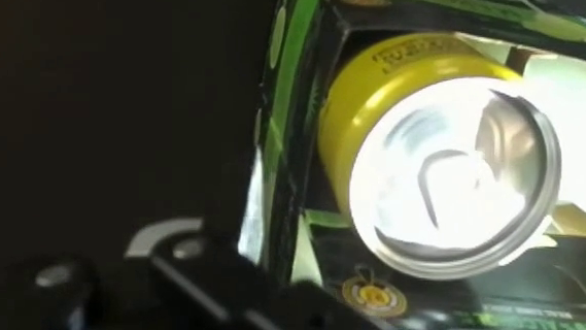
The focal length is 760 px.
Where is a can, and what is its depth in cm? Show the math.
Location: (437, 141)
Opposite edges: (367, 48), (507, 259)
Apparent span = sqrt((507 - 367)^2 + (259 - 48)^2) = 253 px
Actual span ≈ 6.5 cm
Depth = focal length * actual span / apparent span = 760 * 6.5 / 253 = 19.5 cm
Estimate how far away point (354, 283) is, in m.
0.18
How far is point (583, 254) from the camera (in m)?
0.21
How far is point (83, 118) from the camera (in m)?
0.32
